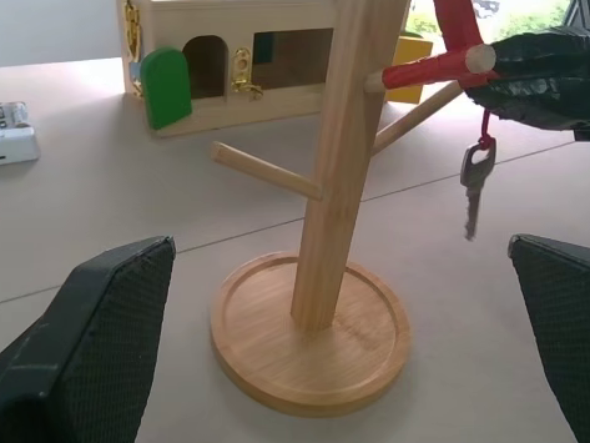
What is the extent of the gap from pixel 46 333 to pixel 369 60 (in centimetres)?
17.5

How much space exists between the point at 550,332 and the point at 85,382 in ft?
0.25

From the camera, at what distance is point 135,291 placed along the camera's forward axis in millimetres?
81

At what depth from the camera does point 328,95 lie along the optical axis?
0.22 meters

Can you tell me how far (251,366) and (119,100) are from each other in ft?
1.31

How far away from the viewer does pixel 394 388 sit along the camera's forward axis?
0.27 meters

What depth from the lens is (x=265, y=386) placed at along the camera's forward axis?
10.07 inches

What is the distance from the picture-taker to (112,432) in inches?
2.75

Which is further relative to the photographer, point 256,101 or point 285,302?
point 256,101

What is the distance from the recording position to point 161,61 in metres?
0.45

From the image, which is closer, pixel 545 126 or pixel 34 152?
pixel 545 126

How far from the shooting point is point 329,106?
21.9cm

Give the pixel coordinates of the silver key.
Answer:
[474,181]

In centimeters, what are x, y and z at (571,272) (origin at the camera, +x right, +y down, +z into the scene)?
(4.6, 0.9, 8.0)

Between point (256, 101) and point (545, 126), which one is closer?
point (545, 126)

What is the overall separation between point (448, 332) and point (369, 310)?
52 millimetres

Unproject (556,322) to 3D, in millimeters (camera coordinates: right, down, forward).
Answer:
(46, 18, 84)

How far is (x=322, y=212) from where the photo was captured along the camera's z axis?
0.832ft
